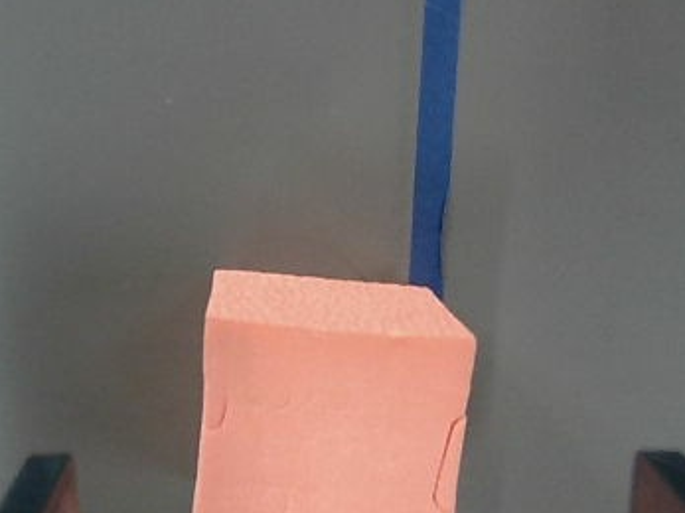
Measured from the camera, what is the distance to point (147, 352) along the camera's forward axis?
25.4cm

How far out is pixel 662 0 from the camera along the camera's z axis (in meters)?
0.254

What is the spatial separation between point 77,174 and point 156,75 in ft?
0.112

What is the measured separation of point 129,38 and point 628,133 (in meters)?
0.138

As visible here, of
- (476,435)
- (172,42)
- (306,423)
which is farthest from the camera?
(476,435)

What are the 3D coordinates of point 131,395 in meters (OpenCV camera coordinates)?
(-0.059, 0.039, 0.256)

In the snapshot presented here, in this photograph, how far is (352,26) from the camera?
0.809ft

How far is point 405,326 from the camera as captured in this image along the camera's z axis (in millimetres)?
202

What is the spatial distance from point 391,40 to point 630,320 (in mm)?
104

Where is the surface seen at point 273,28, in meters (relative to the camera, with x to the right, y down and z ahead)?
(-0.018, -0.061, 0.245)

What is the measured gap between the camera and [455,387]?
0.197 meters

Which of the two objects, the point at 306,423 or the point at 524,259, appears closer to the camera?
the point at 306,423

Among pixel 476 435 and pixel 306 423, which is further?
pixel 476 435

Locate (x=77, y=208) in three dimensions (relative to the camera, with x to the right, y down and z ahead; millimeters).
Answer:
(-72, -13, 247)

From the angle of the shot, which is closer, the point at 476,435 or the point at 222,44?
the point at 222,44

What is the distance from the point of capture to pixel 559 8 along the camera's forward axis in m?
0.251

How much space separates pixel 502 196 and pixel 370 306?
0.059 metres

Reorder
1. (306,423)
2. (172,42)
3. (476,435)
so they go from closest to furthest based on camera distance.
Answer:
1. (306,423)
2. (172,42)
3. (476,435)

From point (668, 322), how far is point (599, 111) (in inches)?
2.49

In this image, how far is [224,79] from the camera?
24.5 centimetres

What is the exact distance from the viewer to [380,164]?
9.95 inches

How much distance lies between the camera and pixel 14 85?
24.0 centimetres

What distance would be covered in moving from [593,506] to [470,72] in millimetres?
130
